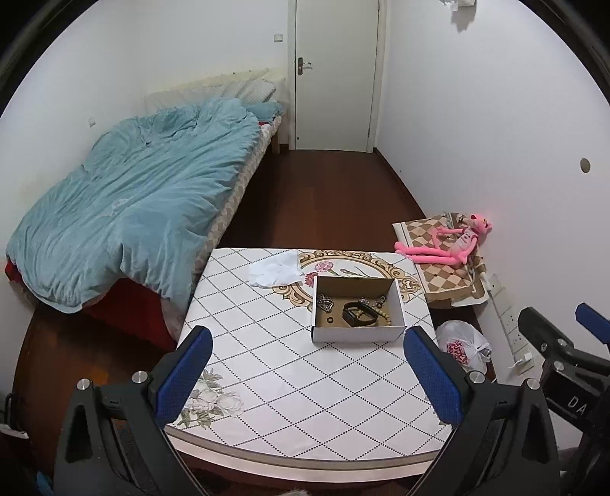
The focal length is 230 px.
1. In this wrist-camera image, is the cardboard box at (x=344, y=290) farther from the camera than the pink plush toy or closer to it?
closer
2. I need the cardboard box at (x=344, y=290) at the checkered cloth at (x=441, y=281). Do I move it left or right in the picture?
right
3. In terms of the image's left and right, which way does the pink plush toy go to reach the white tissue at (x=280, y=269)?
left
4. Is the checkered cloth at (x=441, y=281) at a larger or smaller distance from the camera than the cardboard box at (x=344, y=290)? Say farther or closer.
farther
5. To be centred horizontally in the shot, must the white plastic bag at (x=458, y=338) move to the right or to the left?
left
